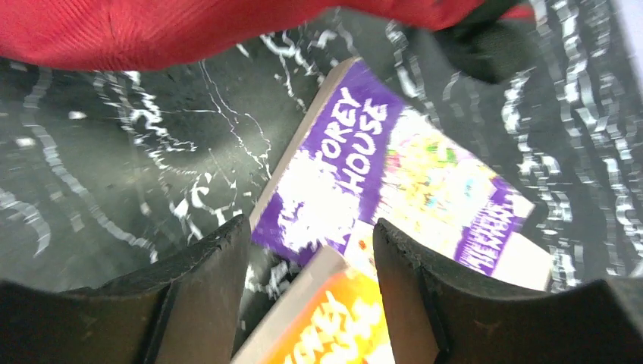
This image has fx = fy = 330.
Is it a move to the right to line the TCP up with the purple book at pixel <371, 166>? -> Yes.
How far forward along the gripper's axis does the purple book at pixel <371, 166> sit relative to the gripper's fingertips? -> About 6.8 centimeters.
